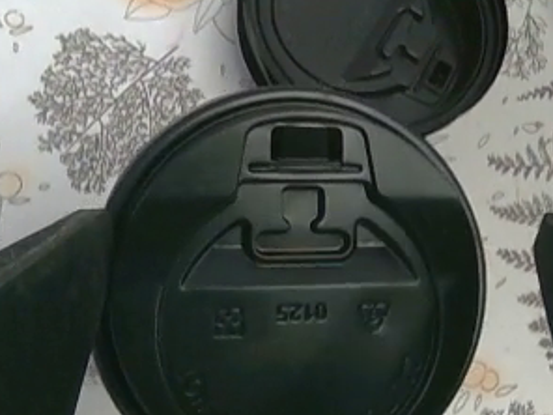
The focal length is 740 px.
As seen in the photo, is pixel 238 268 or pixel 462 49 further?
pixel 462 49

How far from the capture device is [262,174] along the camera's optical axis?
0.503ft

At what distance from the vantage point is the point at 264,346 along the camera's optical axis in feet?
0.516

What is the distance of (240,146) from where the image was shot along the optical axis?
0.153 metres

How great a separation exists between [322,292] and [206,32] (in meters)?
0.141

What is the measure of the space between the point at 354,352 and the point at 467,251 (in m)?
0.034

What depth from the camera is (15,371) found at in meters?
0.111

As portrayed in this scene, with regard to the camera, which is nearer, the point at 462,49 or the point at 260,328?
the point at 260,328

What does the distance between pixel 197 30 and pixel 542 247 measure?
16.4 centimetres

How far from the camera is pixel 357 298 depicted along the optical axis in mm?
160

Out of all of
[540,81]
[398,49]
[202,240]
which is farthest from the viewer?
[540,81]

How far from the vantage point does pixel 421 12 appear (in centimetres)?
25.6

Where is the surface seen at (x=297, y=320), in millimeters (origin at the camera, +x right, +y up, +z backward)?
(5, -24, -159)

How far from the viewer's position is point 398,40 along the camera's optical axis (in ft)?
0.818

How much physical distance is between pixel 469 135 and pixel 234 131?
0.161 metres

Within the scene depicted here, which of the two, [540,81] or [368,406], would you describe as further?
[540,81]

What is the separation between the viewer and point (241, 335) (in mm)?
156

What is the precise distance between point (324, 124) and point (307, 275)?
1.28 inches

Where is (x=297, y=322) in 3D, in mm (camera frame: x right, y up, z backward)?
(5, -24, -159)

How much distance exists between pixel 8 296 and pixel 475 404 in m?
0.227

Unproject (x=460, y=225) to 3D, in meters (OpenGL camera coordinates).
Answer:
(0.041, -0.004, -0.162)

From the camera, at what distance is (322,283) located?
15.9 cm

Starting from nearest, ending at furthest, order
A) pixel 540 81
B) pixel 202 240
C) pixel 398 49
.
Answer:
1. pixel 202 240
2. pixel 398 49
3. pixel 540 81
